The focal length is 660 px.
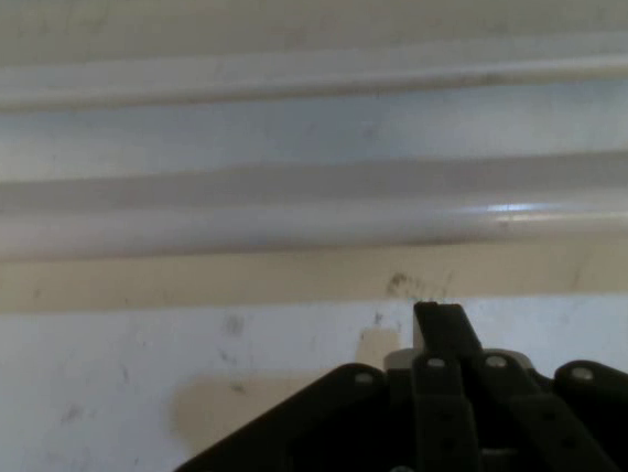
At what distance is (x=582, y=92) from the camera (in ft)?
0.94

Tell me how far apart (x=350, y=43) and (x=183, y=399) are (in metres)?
0.19

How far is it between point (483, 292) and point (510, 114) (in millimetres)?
79

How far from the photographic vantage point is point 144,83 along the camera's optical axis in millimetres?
136

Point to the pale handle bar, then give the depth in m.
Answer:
[320,221], 0.164 m

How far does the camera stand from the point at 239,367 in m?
0.28

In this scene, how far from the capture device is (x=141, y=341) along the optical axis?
11.35 inches

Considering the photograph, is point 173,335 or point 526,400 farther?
point 173,335

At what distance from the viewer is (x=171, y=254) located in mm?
175

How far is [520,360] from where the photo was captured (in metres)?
0.14

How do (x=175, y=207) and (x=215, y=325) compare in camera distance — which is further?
(x=215, y=325)

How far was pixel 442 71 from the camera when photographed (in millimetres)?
130

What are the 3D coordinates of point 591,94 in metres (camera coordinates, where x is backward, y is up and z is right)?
(-0.287, 0.061, 0.119)

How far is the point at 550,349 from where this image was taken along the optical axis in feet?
0.90

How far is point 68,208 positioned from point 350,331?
0.14 m

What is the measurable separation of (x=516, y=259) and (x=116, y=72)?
194mm

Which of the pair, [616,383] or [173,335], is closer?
[616,383]

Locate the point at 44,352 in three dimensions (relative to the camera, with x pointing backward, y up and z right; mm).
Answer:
(-291, -50, -116)
